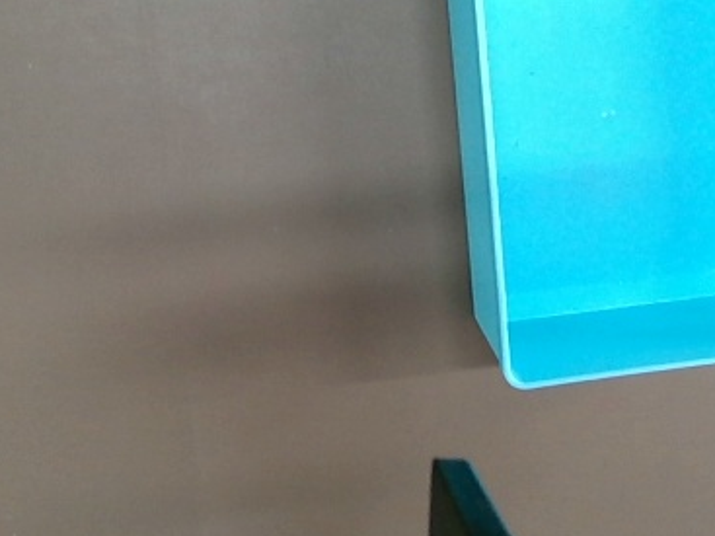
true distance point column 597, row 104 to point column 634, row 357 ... 188mm.
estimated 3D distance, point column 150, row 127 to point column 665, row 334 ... 396mm.
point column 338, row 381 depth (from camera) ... 596mm.
